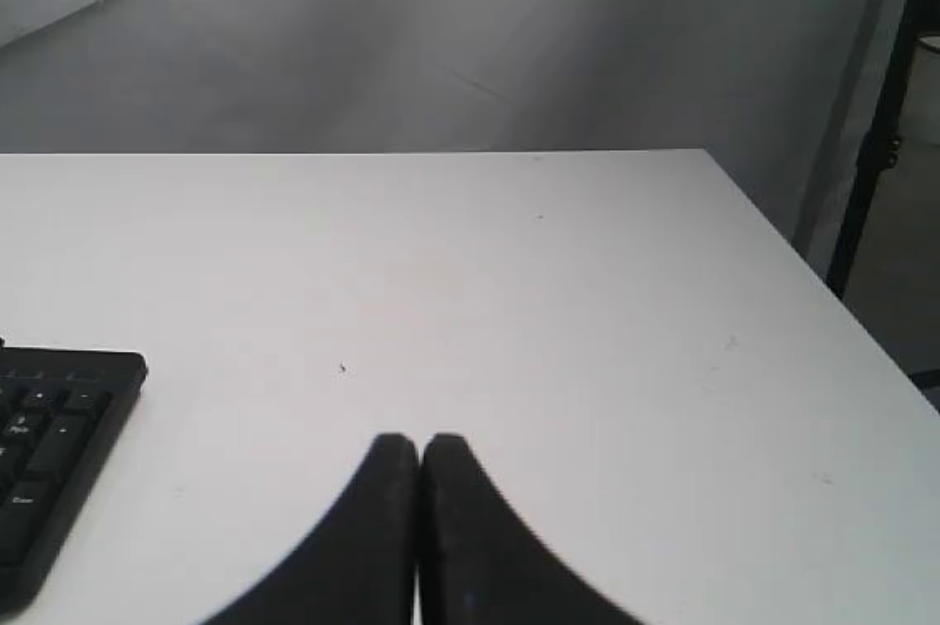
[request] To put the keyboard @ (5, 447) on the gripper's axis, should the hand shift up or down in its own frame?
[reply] Shift down.
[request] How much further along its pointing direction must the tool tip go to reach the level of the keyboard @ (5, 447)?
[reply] I'd say 205 millimeters.
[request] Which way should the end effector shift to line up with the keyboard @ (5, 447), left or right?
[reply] It's left for the keyboard @ (5, 447).
